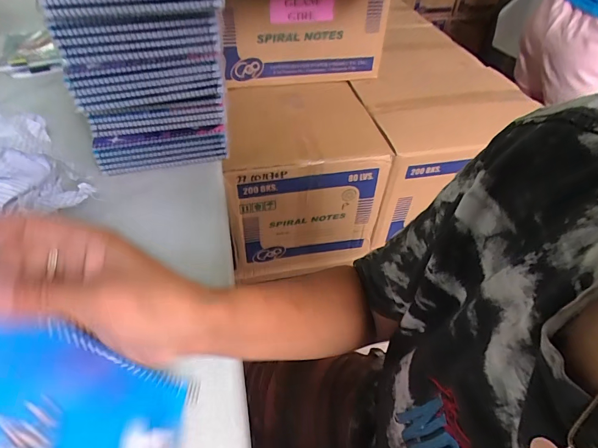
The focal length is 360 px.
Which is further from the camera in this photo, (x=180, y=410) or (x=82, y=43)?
(x=82, y=43)

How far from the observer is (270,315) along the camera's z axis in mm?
258

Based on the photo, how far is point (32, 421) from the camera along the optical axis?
0.17 m

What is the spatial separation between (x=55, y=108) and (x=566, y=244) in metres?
0.89

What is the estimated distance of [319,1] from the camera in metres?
0.75

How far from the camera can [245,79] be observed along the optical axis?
852 mm

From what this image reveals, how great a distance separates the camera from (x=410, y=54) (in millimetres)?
1021

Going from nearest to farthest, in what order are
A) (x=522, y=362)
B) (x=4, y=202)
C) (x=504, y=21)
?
(x=522, y=362), (x=4, y=202), (x=504, y=21)

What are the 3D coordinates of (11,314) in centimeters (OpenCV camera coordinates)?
(-13.7, 4.3, 17.3)

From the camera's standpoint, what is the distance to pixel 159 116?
1.778 ft

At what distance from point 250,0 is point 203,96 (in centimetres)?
25.6

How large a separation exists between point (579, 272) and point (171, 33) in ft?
1.58

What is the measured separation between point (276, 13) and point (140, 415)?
74.8 cm

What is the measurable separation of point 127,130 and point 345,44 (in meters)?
0.53

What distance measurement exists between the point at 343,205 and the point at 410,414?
1.741ft

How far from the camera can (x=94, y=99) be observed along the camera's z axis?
483 mm

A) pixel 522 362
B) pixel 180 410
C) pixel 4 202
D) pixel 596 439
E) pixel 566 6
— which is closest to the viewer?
pixel 596 439

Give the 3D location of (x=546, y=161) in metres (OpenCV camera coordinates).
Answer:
(0.139, -0.035, 0.204)

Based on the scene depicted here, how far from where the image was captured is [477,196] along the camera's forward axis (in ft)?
0.74

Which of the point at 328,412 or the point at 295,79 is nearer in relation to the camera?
the point at 328,412

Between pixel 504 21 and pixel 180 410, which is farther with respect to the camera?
pixel 504 21

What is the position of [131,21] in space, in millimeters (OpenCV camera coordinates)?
(-200, -241, 432)

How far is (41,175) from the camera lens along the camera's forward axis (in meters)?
0.45
